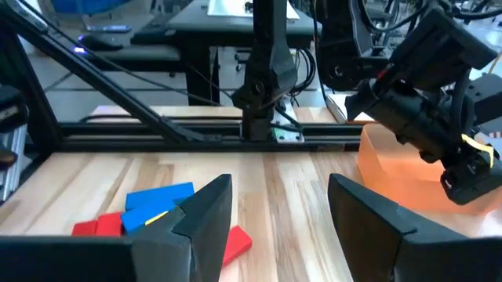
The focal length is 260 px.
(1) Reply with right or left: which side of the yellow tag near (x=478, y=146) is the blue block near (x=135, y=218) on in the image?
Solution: left
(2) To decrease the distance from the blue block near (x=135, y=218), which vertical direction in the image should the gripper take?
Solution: down
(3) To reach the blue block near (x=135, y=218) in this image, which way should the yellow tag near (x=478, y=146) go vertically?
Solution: down
